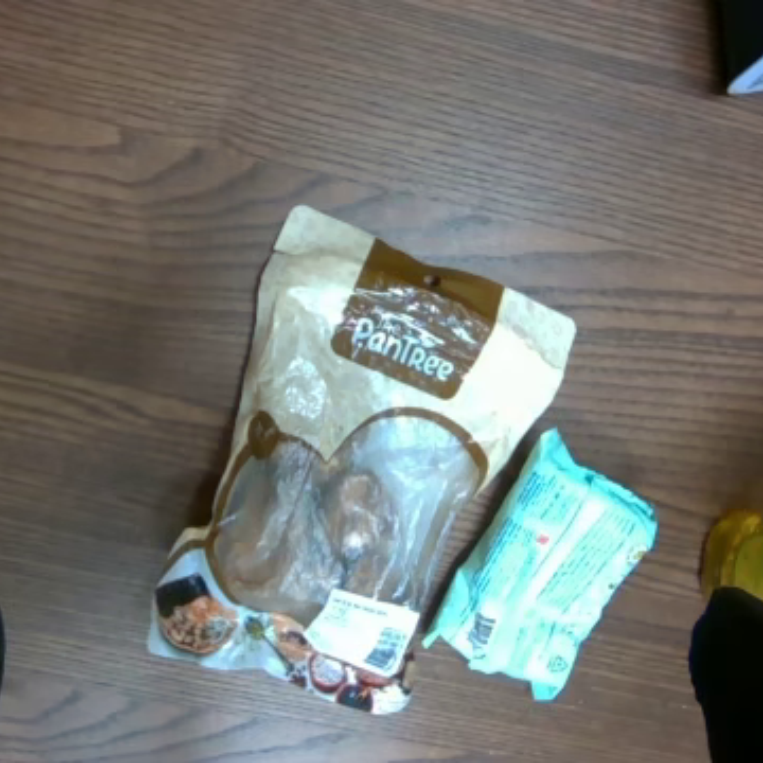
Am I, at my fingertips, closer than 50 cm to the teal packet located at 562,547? yes
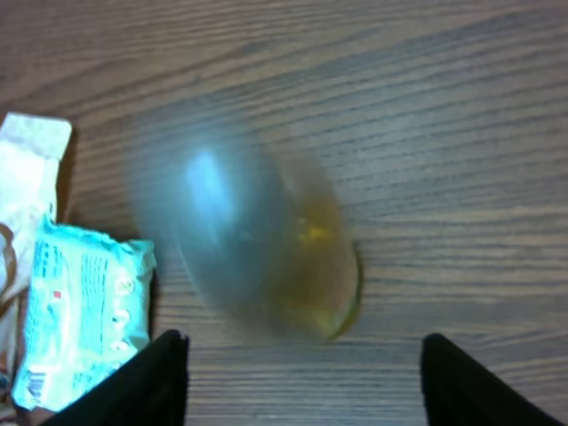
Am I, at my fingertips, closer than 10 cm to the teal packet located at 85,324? no
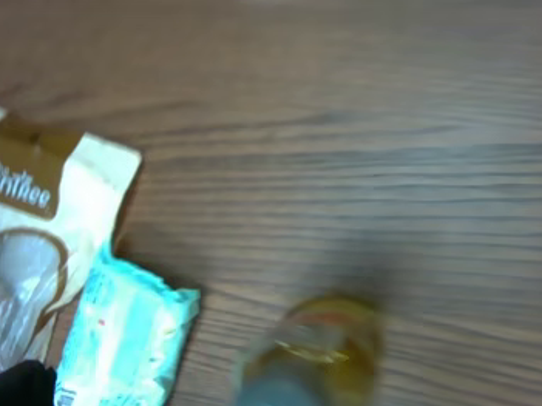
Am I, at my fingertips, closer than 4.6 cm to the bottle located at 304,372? no
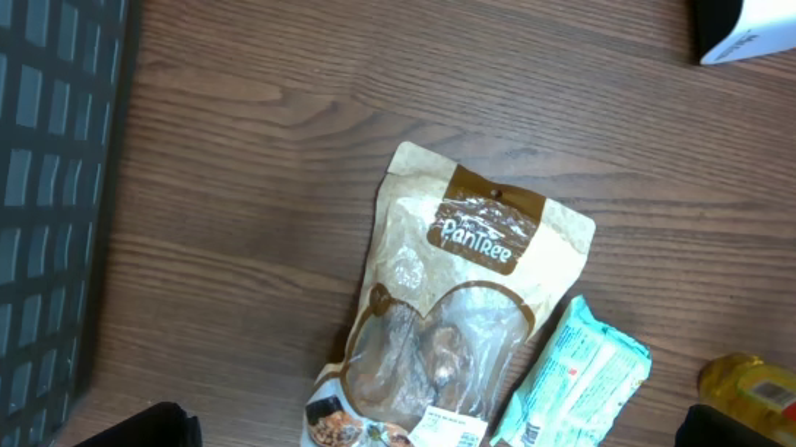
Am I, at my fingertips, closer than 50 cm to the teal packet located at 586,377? yes
